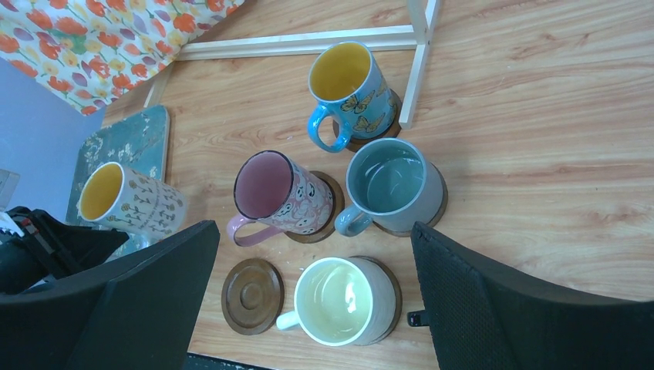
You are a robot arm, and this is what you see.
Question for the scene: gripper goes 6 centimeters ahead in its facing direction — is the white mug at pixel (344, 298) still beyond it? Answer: yep
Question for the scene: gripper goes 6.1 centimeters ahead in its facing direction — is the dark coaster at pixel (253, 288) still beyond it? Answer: yep
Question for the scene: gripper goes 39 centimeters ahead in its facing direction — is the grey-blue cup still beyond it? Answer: nope
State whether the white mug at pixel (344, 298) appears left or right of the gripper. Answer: right
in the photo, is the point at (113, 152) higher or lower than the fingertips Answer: higher
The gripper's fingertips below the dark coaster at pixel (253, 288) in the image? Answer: nope
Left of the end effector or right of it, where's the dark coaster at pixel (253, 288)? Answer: left
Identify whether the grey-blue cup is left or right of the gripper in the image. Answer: right
